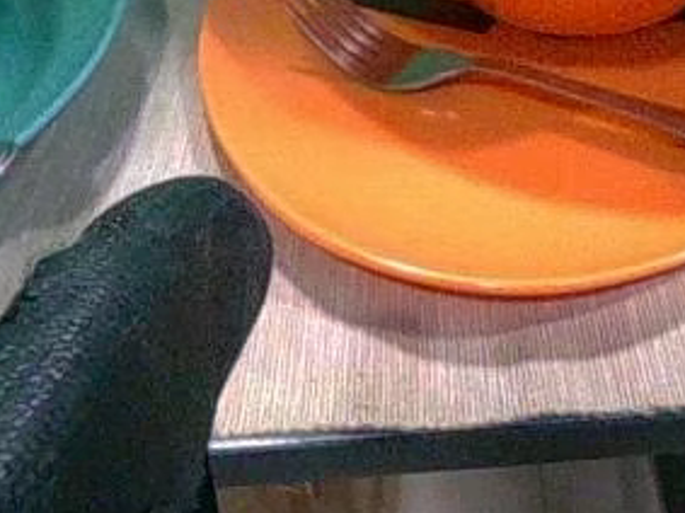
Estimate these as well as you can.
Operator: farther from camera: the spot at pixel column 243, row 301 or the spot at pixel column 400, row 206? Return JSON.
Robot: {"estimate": "spot at pixel column 400, row 206"}
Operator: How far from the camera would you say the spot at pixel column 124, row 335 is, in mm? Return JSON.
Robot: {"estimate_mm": 75}
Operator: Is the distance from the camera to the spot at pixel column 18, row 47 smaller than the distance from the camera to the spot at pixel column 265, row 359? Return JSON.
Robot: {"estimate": false}
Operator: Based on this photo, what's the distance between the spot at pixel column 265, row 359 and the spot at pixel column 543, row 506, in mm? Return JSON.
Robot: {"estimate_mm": 711}
